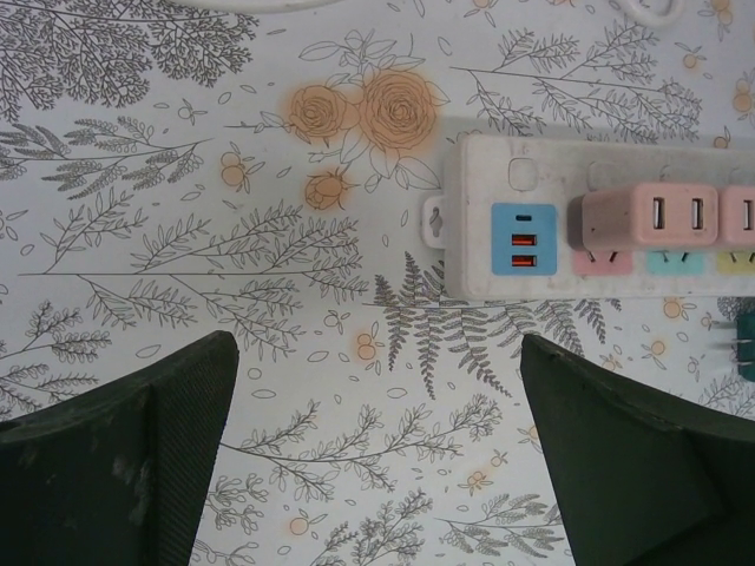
Q1. How wide is the pink plug at pixel <645, 215>, so I know how far to open the claw?
A1. It measures about 2.5 cm.

Q2. Which has the larger distance to the camera, the power strip or the pink plug at pixel <645, 215>?
A2. Looks like the power strip.

Q3. Based on this photo, what's the distance between the power strip at pixel <504, 183> and the pink plug at pixel <645, 215>?
A3. Looks like 6.2 cm.

